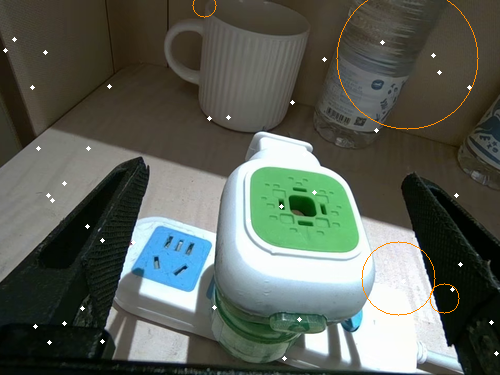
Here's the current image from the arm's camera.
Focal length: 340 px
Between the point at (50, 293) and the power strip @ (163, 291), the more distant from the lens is the power strip @ (163, 291).
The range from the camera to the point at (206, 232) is 18.4 centimeters.
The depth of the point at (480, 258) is 8.4 centimeters.
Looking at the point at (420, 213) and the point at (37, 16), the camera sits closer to the point at (420, 213).
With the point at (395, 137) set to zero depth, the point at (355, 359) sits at -20.1 centimeters.
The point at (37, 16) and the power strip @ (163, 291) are 20.7 centimeters apart.
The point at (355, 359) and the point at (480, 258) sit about 8.8 centimeters from each other.
